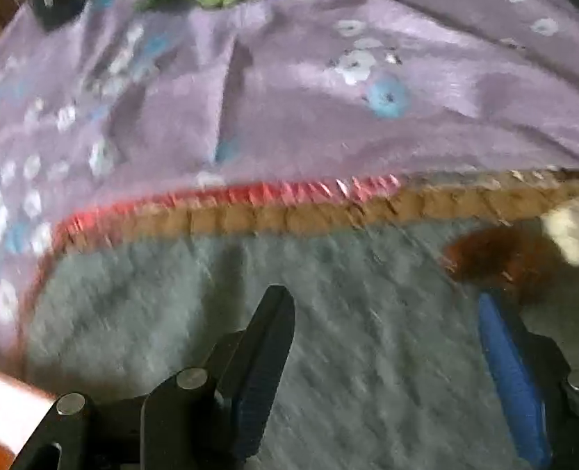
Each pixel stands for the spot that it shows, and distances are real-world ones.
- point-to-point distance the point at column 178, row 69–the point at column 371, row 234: 18.5 cm.
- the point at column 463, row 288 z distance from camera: 15.3 cm.
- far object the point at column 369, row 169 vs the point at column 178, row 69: The point at column 178, row 69.
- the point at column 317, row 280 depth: 16.8 cm.
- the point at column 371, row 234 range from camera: 17.0 cm.
